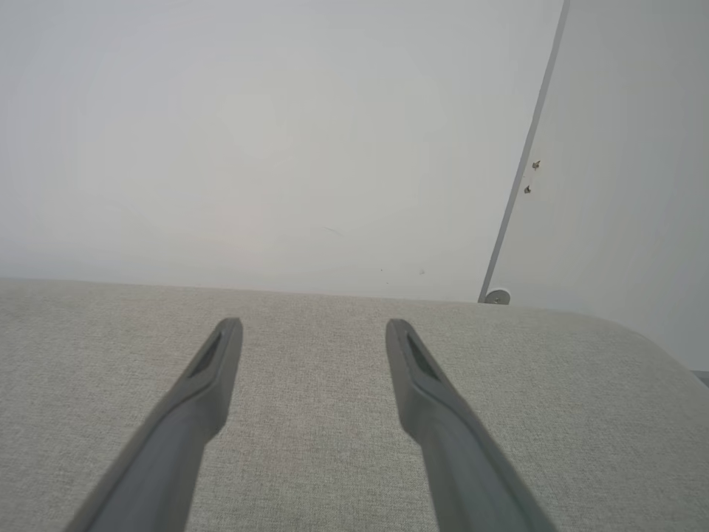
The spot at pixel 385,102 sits 19.7 inches from the camera.
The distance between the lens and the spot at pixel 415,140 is 20.6 inches.
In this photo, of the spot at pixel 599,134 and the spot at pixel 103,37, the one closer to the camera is the spot at pixel 103,37.
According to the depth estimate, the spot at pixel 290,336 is 13.1 inches from the camera.
